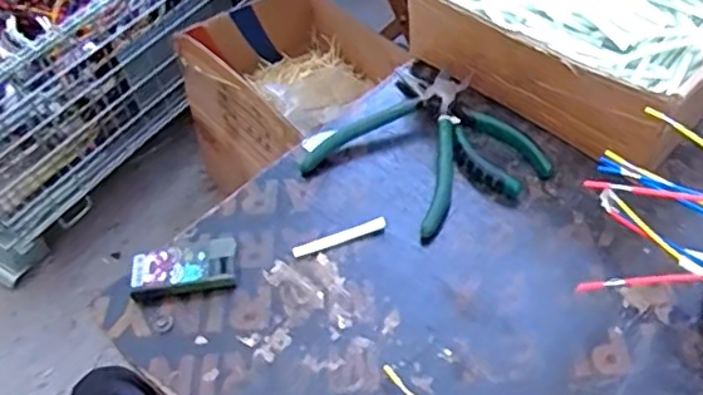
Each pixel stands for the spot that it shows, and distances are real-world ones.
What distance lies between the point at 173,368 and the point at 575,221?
28.6 centimetres

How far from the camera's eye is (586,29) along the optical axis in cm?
51.0

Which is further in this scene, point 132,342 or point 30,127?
point 30,127

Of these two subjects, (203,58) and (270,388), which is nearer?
(270,388)

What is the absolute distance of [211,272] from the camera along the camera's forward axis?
481 mm

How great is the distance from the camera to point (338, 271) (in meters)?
0.488

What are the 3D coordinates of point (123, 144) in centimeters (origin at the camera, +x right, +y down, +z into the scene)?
(-37.6, -9.0, 120.9)

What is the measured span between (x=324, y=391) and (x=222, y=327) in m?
0.080

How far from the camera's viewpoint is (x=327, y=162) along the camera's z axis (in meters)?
0.548

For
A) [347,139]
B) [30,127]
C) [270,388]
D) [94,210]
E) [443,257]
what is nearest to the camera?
[270,388]

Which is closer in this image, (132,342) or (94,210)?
(132,342)

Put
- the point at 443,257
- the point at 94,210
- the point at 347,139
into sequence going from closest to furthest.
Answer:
1. the point at 443,257
2. the point at 347,139
3. the point at 94,210

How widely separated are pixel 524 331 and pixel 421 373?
0.234 ft

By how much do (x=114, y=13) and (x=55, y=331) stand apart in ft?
1.642

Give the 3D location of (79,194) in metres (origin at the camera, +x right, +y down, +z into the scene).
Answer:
(-0.428, -0.006, 1.164)

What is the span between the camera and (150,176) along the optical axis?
4.270 feet

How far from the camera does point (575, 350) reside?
1.441ft

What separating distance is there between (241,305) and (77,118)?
0.759 meters

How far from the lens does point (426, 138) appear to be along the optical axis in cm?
56.7

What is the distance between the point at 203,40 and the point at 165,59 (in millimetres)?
74

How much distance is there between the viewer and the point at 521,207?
1.681 feet

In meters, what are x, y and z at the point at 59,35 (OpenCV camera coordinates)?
(-0.417, -0.234, 1.037)

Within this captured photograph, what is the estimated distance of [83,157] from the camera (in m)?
1.154
